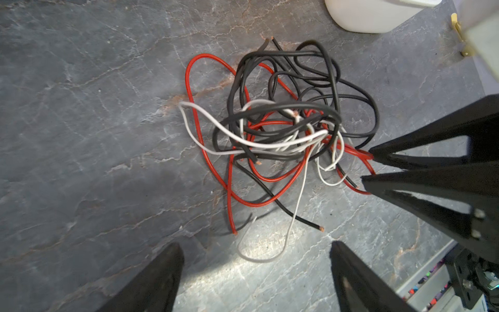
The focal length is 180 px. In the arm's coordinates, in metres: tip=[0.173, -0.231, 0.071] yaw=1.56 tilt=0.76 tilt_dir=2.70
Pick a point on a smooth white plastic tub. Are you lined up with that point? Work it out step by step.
Smooth white plastic tub: pixel (371, 16)
Where the gripper would land if it went straight down: (223, 232)
Error right in the image ≈ 0.169 m
Error up in the image ≈ 0.232 m
Image right, in the arm's axes = (cos(yaw), sin(yaw)) = (cos(1.56), sin(1.56)) = (0.011, 1.000)
Image up, in the arm's axes = (-sin(yaw), cos(yaw)) = (-1.000, 0.011)
Move = error right * image right + error up * image up = 0.169 * (0.011, 1.000) + 0.232 * (-1.000, 0.011) = (-0.230, 0.172) m
Goal = tip + move = (0.173, -0.231) + (-0.230, 0.172) = (-0.057, -0.059) m
Length of the move = sqrt((-0.230)^2 + 0.172^2) = 0.287 m
Lined up (within 0.02 m)? 0.287 >= 0.02, so no
